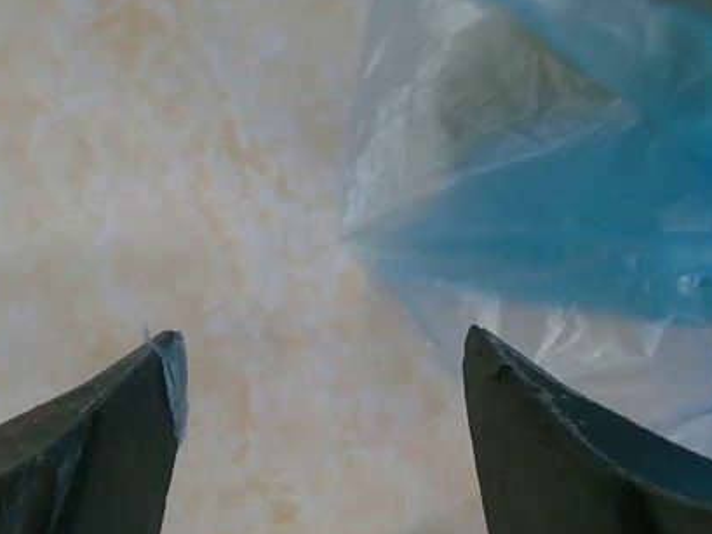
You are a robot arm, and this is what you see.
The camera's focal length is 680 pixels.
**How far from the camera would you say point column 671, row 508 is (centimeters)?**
Approximately 6.4 cm.

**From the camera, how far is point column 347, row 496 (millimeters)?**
It's 480 mm away.

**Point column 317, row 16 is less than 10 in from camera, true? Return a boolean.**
False

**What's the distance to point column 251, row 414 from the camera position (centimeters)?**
Depth: 43.9 cm.

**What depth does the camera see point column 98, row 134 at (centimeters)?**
Its depth is about 38.6 cm.

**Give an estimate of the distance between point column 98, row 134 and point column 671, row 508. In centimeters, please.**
About 38.0 cm.

